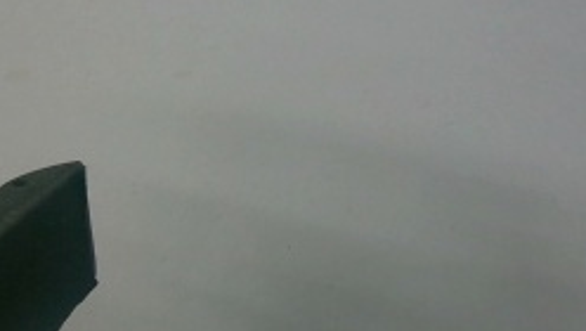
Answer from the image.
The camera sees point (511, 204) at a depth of 144 millimeters.
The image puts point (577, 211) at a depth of 142 millimeters.
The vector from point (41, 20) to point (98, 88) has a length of 44 millimeters.
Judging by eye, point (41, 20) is 190 millimeters from the camera.
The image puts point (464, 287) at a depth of 134 millimeters.
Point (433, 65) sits 168 millimeters from the camera.
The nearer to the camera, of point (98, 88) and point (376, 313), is point (376, 313).
